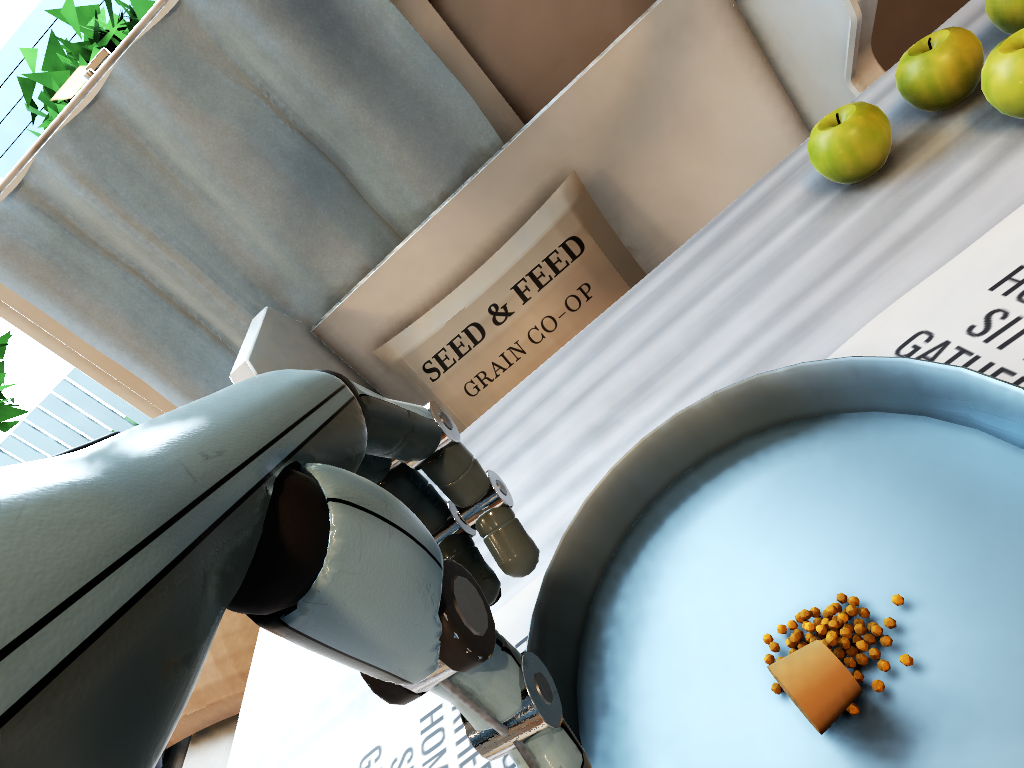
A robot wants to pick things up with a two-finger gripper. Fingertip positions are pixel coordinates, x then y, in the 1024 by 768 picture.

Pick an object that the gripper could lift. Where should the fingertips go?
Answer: [[788, 720], [868, 659]]

